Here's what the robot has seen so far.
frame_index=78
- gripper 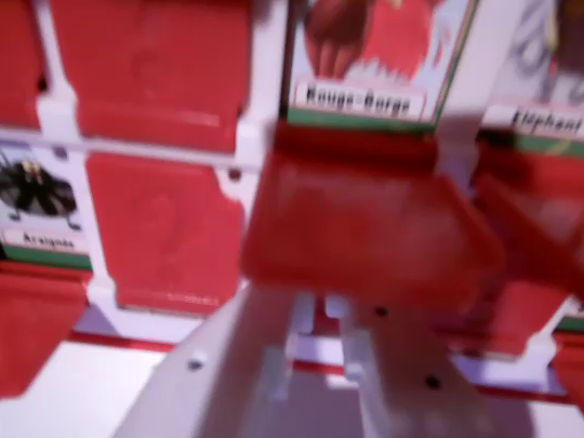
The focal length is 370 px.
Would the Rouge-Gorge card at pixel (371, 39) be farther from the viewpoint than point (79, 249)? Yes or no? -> No
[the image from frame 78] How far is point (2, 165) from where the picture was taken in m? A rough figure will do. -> 0.07
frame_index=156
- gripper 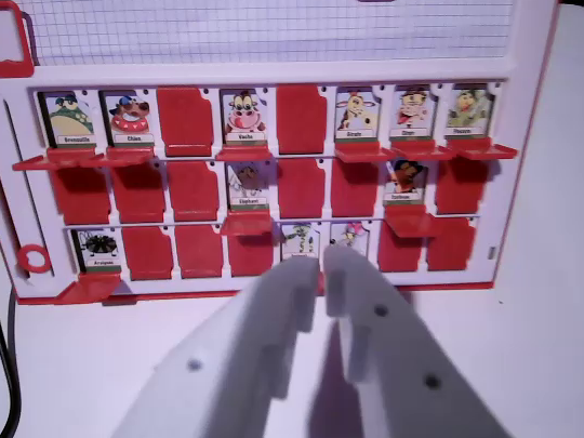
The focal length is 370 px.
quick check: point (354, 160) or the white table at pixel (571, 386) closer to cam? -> point (354, 160)
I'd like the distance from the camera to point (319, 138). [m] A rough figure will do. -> 0.21
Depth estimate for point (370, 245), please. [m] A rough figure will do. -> 0.24
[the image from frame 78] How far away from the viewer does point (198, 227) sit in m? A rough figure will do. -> 0.07
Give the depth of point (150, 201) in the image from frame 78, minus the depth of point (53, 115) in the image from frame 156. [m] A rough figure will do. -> -0.14
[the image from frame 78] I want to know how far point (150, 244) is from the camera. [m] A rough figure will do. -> 0.07
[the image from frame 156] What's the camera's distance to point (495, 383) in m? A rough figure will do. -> 0.23
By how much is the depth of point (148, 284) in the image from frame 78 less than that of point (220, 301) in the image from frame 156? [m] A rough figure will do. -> 0.17
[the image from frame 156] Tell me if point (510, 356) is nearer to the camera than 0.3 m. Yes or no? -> Yes
